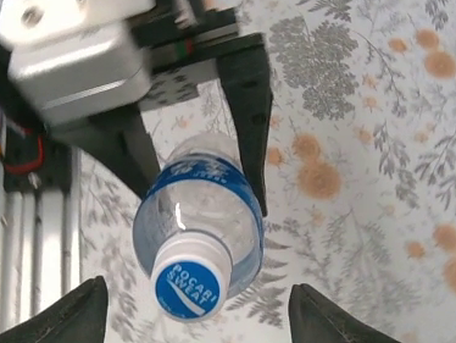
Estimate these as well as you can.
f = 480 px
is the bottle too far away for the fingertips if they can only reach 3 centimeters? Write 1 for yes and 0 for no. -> 1
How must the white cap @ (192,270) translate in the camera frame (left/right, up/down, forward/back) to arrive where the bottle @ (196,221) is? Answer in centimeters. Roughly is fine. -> 0 centimeters to the right, 2 centimeters up and 3 centimeters forward
